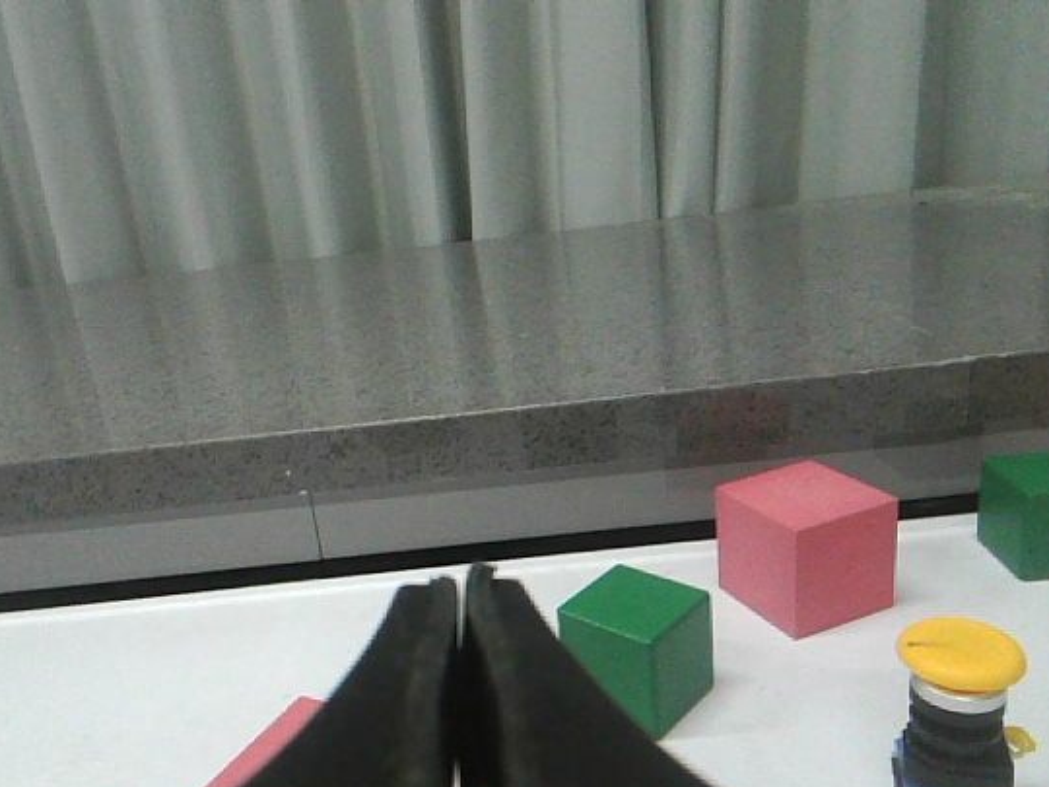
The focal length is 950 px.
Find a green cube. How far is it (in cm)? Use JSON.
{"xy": [636, 626], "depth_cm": 39.9}
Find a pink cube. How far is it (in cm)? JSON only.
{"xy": [809, 533], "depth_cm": 44.0}
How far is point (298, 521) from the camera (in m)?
0.566
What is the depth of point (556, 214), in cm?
112.2
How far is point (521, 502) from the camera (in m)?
0.557
